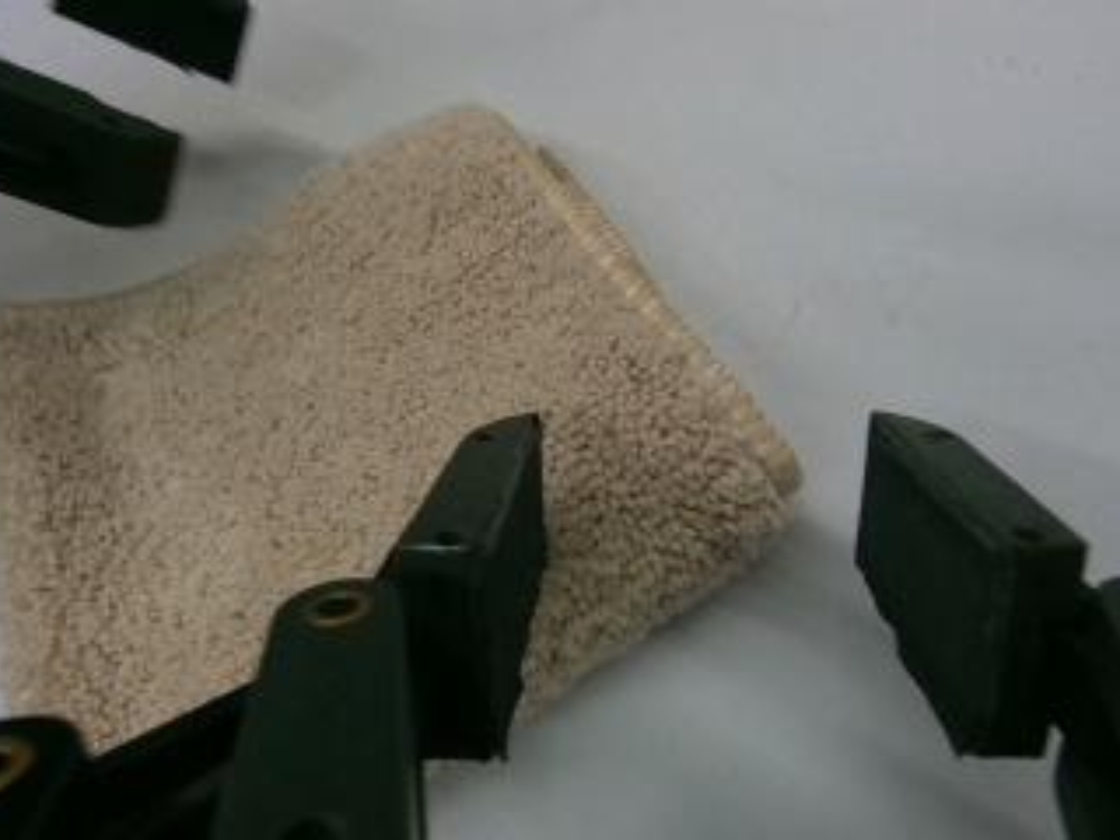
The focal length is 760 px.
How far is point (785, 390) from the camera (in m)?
0.145
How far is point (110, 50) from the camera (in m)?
0.278
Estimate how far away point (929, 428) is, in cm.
9.1
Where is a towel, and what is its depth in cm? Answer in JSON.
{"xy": [334, 390], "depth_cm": 13.3}
